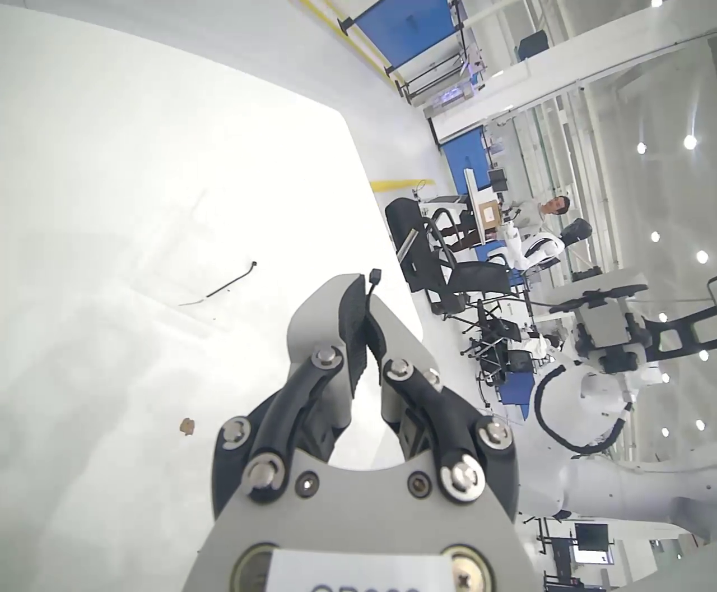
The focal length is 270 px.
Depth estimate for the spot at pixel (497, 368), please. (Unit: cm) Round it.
357 centimetres.
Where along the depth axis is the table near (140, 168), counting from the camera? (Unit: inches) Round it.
9 inches.
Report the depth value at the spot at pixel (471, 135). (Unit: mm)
4777 millimetres.
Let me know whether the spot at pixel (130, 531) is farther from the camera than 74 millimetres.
Yes.
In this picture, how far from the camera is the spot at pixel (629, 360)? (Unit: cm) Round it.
18 centimetres.
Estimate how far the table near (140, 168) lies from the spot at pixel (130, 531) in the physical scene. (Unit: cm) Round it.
28 centimetres.
